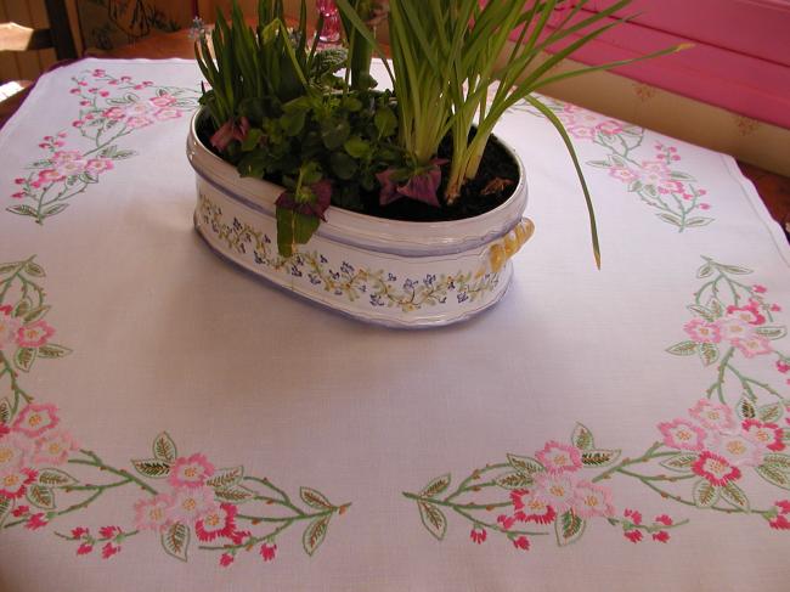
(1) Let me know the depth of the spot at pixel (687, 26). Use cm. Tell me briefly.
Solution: Maybe 118.0 centimetres.
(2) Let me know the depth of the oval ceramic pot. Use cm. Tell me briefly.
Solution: Maybe 84.0 centimetres.
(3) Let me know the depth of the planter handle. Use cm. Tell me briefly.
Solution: Maybe 87.4 centimetres.
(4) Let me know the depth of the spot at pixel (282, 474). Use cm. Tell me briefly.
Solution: Maybe 76.1 centimetres.
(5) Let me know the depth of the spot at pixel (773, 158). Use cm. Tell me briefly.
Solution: Maybe 119.3 centimetres.
